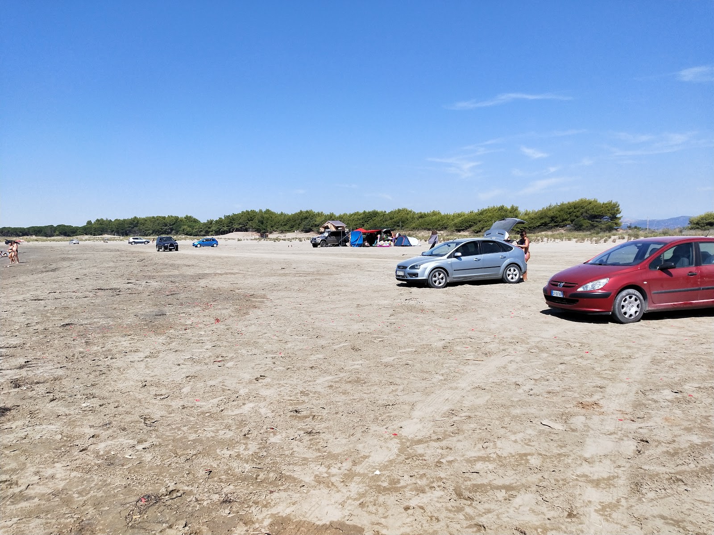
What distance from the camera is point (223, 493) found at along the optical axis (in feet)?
11.2

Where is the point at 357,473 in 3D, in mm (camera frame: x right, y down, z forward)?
(2, 1612, 3666)

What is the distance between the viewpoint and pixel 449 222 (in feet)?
245

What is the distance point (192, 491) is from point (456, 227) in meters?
70.9

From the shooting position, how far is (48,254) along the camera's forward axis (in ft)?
154

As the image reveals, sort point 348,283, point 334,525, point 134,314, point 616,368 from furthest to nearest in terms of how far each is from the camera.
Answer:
point 348,283 > point 134,314 > point 616,368 > point 334,525

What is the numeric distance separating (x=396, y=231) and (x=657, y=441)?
248 feet

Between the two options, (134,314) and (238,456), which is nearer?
(238,456)

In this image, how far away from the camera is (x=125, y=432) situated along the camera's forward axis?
14.7 ft

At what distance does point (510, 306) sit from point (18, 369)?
967 cm

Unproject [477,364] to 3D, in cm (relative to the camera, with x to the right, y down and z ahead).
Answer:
(168, 136, 655)

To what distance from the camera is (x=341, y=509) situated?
3199 mm

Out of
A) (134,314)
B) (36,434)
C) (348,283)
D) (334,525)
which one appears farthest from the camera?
(348,283)

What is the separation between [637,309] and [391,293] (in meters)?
6.61

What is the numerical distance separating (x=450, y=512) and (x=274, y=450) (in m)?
1.63

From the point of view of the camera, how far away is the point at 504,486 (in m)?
3.43

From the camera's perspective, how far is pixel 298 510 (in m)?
3.20

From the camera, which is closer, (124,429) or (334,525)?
(334,525)

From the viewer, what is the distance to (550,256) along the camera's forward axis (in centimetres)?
2917

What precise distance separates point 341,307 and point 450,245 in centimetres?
552

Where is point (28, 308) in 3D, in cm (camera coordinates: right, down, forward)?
(-840, 106, 1198)

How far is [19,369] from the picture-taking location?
6484 millimetres
